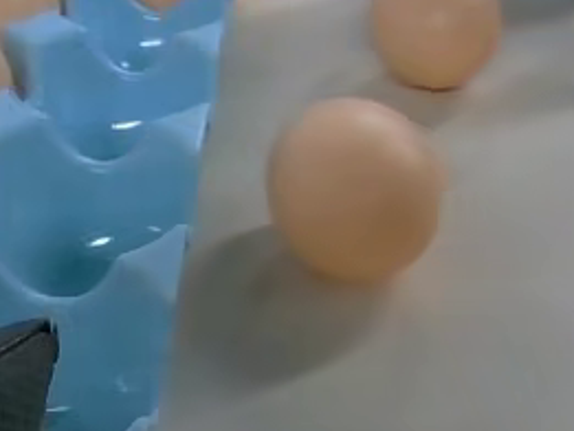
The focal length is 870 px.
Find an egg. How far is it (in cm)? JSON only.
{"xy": [357, 177], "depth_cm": 20.0}
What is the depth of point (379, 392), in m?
0.187
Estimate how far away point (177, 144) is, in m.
0.192
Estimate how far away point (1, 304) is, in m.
0.156
